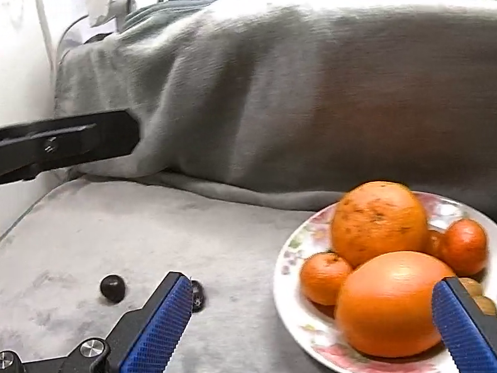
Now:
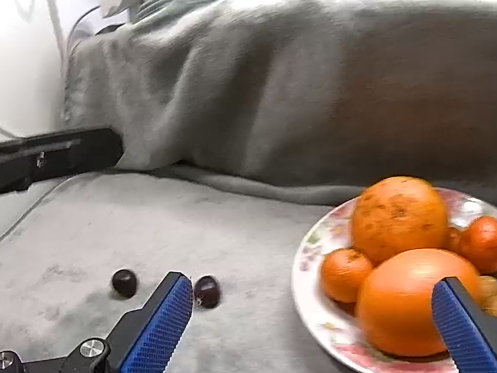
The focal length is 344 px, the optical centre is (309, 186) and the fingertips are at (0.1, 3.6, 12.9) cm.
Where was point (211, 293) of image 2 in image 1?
[197, 297]
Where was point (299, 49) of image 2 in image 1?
[279, 57]
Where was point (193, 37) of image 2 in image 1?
[177, 46]
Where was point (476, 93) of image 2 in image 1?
[453, 98]
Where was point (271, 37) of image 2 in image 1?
[252, 45]
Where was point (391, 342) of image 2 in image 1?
[369, 343]
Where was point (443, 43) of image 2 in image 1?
[420, 49]
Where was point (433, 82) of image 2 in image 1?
[411, 88]
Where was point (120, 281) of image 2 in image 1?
[108, 286]
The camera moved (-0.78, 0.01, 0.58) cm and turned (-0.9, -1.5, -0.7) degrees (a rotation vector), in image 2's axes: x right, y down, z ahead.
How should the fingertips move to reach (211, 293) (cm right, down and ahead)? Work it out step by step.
Match in image 1: (197, 297)
Lens distortion: too large to triangulate
Estimated depth ≈ 24.2 cm
Right of the camera ≈ -7.4 cm
Down from the camera ≈ 8.0 cm
Offset = (right, down, depth) − fingertips = (-7.4, 8.0, 24.2) − (0.1, 3.6, 12.9) = (-7.5, 4.4, 11.3) cm
Is that point where the fingertips would close? no
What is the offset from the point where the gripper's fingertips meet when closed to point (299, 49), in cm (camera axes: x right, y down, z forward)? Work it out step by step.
Match in image 1: (279, 57)
Lens distortion: small
Without the rotation = (279, 57) rotated by (0.9, 1.5, 0.7) degrees = (290, 51)
Shift in x = 290 − 299 = -9 px, too small to triangulate
Estimated depth ≈ 27.0 cm
Right of the camera ≈ -0.9 cm
Down from the camera ≈ -11.4 cm
Offset = (right, down, depth) − fingertips = (-0.9, -11.4, 27.0) − (0.1, 3.6, 12.9) = (-1.0, -15.0, 14.1) cm
Is that point where the fingertips would close? no
